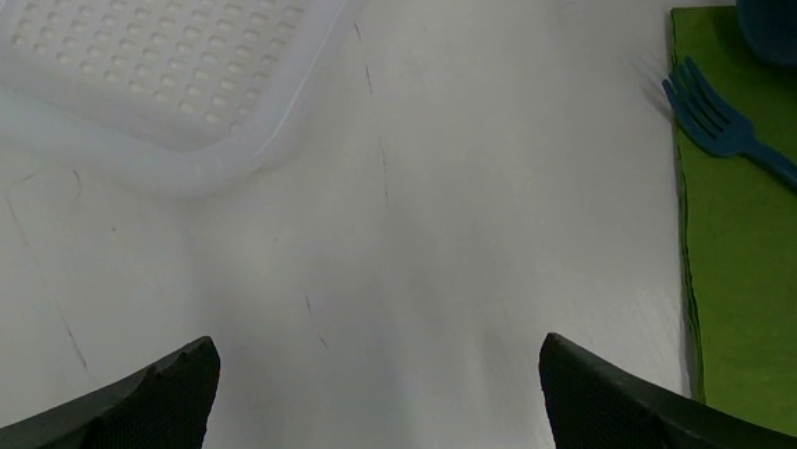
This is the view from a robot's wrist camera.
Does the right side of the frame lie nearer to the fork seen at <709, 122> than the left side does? yes
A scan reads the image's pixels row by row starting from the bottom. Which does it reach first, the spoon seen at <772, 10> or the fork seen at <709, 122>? the fork
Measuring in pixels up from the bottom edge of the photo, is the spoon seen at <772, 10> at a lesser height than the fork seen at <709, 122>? no
